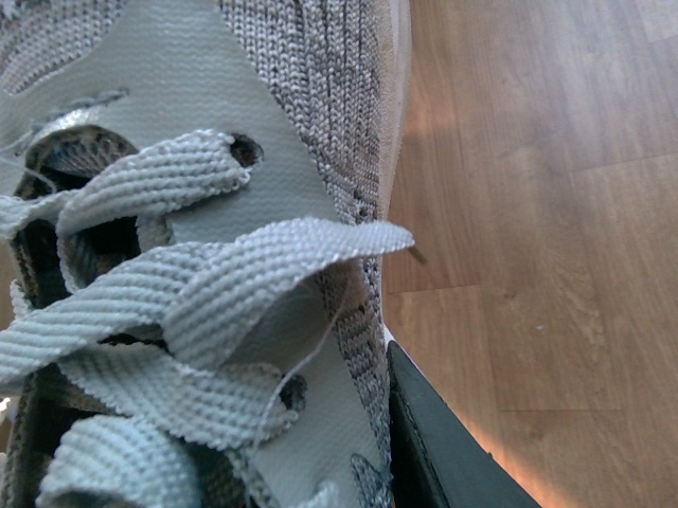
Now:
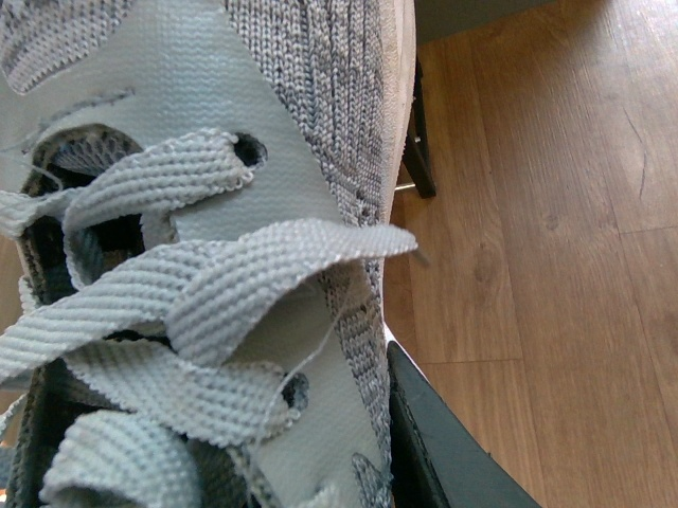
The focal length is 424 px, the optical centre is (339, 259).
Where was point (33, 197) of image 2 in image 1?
moved
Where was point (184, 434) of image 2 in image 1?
moved
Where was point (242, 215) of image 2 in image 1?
moved
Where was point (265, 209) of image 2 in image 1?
moved
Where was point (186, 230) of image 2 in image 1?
moved
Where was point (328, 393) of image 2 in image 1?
moved
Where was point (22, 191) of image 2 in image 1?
moved
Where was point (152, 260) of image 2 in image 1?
moved
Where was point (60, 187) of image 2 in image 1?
moved
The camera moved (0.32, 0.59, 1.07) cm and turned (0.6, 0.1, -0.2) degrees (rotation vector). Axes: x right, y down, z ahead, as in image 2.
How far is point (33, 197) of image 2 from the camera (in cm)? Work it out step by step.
Same point in image 1: it moved, so can't triangulate
Depth ≈ 6.9 cm
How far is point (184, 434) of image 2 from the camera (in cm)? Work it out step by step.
Same point in image 1: it moved, so can't triangulate
Depth ≈ 5.7 cm
